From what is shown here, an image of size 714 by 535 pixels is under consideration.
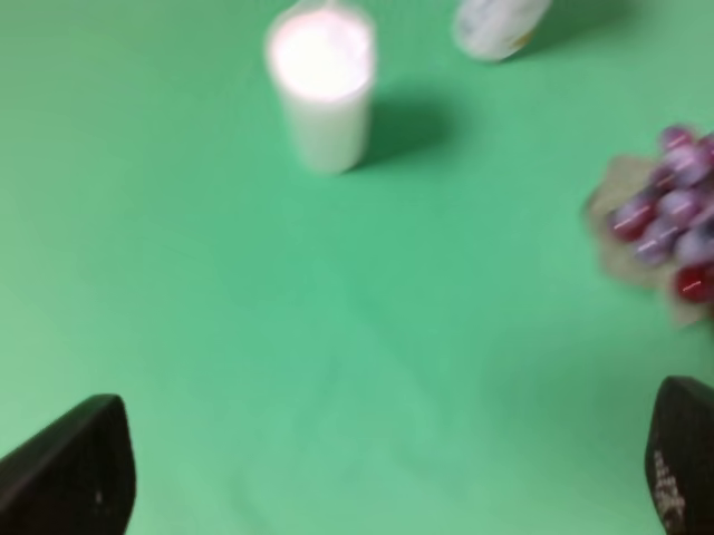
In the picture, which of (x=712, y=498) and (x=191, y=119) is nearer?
(x=712, y=498)

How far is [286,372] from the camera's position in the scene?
0.45 m

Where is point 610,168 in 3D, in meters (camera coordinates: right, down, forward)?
(0.178, -0.066, 0.476)

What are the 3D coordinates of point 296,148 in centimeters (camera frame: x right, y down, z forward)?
(-4.1, -7.9, 46.5)

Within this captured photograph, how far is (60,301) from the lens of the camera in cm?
44.9

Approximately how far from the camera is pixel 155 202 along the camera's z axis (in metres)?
0.46

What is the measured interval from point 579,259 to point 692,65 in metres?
0.16

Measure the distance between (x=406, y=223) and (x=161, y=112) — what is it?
0.18 meters

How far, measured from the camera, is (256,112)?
46.8cm

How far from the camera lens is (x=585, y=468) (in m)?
0.45

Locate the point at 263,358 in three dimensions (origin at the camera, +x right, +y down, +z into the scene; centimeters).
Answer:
(-6.1, 6.3, 45.1)

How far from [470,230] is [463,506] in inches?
7.23

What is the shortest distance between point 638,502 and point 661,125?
0.847 ft

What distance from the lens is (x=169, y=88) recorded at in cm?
46.7

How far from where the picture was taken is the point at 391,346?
45.6 centimetres

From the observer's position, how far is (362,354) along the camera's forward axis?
0.45 metres

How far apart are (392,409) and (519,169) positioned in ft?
0.61

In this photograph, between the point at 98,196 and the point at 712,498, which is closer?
the point at 712,498

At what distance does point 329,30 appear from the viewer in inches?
12.41

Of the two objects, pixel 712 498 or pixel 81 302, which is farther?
pixel 81 302

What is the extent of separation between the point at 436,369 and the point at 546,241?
0.12 m
